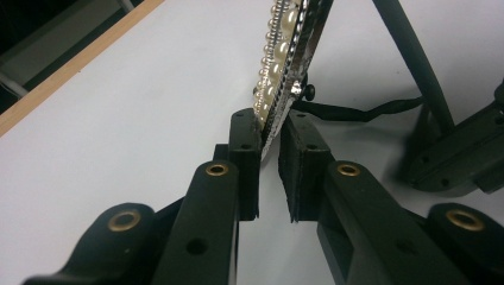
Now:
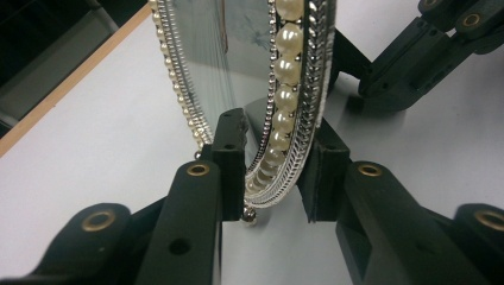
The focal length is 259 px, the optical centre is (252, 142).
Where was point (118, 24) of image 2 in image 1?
[132, 1]
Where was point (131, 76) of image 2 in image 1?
[160, 49]
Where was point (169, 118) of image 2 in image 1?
[203, 93]
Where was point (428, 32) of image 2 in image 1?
moved
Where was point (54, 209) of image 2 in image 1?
[82, 173]
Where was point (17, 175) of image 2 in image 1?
[41, 136]
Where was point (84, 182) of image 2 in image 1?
[114, 149]
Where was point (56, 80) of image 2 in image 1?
[63, 49]
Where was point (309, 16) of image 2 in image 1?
moved
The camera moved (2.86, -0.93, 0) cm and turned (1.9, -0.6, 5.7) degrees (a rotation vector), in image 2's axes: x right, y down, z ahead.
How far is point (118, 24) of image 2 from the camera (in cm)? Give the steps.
Match in image 1: (132, 1)
Lens distortion: small
Corrected for the turn = (132, 1) rotated by (-1.9, 0.6, -5.7) degrees = (125, 25)
Disparity in x = 125 − 118 = 7 px, too small to triangulate
Estimated depth ≈ 152.3 cm
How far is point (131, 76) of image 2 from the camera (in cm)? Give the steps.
Match in image 1: (160, 49)
Lens distortion: small
Corrected for the turn = (160, 49) rotated by (-1.9, 0.6, -5.7) degrees = (156, 68)
Disparity in x = 156 − 131 = 25 px
Pixels from centre = 156 − 252 = -96 px
Depth = (focal length × move right − pixels from centre × move ahead) ÷ disparity = (259 × 2.86 − (-96) × 0) ÷ 25 = (740.74 − 0) ÷ 25 = 740.74 ÷ 25 = 29.6 cm
